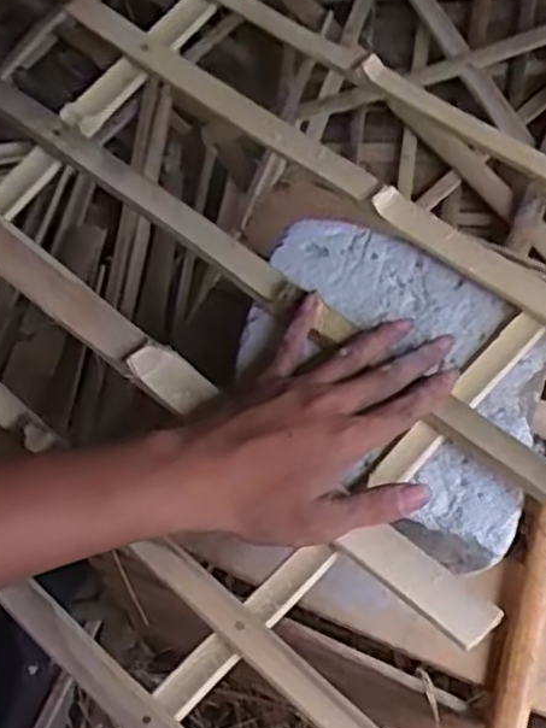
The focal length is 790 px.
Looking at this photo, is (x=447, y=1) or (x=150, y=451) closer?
(x=150, y=451)

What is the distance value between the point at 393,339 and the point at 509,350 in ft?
0.246

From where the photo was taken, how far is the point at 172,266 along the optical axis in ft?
3.494

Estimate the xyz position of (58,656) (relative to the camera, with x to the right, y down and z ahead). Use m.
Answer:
(-0.114, 0.156, 0.409)

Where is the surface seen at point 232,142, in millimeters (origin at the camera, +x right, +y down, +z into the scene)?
(-50, -281, 1092)

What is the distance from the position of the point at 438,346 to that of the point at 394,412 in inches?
2.32

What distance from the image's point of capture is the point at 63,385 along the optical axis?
0.980 m

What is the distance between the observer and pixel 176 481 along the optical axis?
0.401 m

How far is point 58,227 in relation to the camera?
1.015 metres

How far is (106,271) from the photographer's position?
1.062 metres

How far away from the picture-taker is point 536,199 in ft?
3.116

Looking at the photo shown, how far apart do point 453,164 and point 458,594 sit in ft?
2.349

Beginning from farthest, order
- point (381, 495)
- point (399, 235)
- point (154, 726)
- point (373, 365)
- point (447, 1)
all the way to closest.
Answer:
point (447, 1) > point (399, 235) > point (373, 365) > point (381, 495) > point (154, 726)

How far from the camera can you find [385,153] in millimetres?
1080

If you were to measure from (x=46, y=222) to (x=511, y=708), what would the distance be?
0.787 meters

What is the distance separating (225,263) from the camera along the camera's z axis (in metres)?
0.533

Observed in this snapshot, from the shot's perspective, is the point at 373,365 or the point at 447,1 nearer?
the point at 373,365

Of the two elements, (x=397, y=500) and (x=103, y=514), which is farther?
(x=397, y=500)

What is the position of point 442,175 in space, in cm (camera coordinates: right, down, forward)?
(21.5, -23.0, 102.7)

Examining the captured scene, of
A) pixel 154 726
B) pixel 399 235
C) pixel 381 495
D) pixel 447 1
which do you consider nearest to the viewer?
pixel 154 726

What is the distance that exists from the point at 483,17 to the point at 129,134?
48.5 centimetres

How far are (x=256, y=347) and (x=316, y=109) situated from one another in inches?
24.95

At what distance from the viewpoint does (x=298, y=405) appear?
1.424 feet
